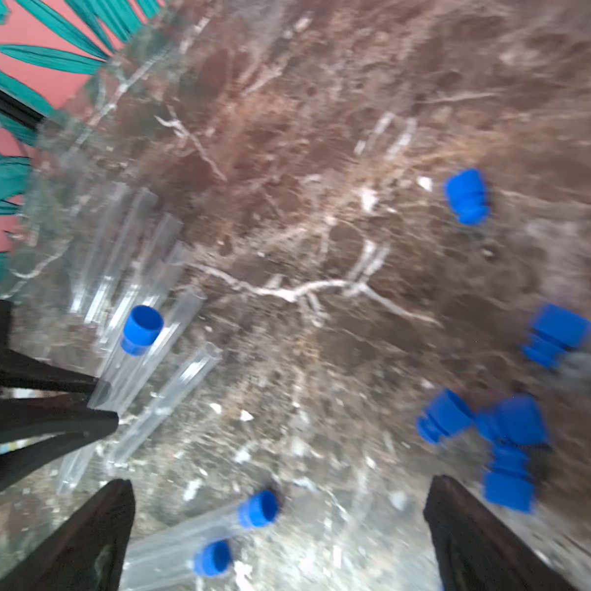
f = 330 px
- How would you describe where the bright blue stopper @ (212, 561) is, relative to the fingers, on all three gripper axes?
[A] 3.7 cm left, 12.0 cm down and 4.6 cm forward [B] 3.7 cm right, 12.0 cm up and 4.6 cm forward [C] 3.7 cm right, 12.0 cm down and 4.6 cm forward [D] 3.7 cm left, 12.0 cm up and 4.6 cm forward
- [A] 3.7 cm left, 12.0 cm down and 4.6 cm forward
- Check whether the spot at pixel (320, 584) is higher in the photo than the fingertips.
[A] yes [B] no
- [B] no
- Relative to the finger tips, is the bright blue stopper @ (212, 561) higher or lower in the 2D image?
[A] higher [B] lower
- [B] lower
